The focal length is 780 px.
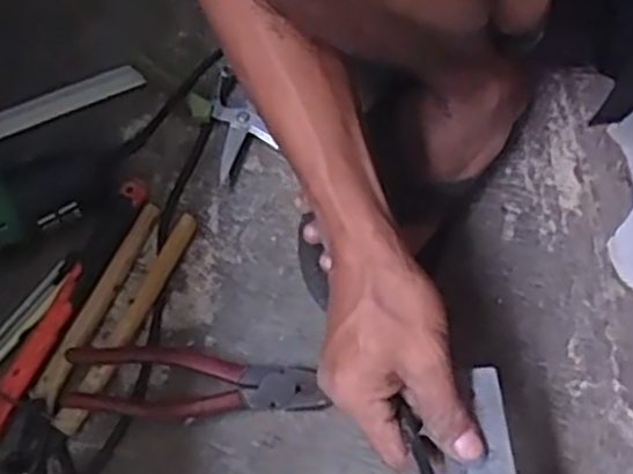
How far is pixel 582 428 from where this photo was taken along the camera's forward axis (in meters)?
0.551

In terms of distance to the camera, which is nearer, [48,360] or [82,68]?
[48,360]

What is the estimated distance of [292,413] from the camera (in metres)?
0.560

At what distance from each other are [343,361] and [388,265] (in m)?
0.057

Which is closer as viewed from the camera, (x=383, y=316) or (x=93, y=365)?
(x=383, y=316)

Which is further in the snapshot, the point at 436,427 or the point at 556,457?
the point at 556,457

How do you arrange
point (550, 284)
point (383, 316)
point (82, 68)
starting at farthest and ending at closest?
point (82, 68), point (550, 284), point (383, 316)

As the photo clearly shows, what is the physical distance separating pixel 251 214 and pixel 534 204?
229 millimetres

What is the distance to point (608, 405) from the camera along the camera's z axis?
0.559 metres

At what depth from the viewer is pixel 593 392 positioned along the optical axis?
1.849 ft

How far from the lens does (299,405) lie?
0.552m

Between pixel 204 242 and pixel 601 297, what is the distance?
0.310m

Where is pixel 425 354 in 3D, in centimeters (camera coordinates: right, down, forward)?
(5.7, 6.2, 41.3)

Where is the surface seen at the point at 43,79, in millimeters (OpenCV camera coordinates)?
(-242, -140, 693)

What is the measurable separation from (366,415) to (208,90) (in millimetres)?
366

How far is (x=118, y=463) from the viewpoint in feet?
1.783

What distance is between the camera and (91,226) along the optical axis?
60.9cm

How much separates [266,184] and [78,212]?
15.2 cm

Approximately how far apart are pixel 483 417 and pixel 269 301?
8.43 inches

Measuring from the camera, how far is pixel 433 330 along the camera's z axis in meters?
0.416

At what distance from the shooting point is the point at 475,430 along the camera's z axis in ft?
1.391

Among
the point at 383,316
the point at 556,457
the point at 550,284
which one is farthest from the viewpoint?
the point at 550,284

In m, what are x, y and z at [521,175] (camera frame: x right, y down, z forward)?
(0.169, -0.051, 0.649)
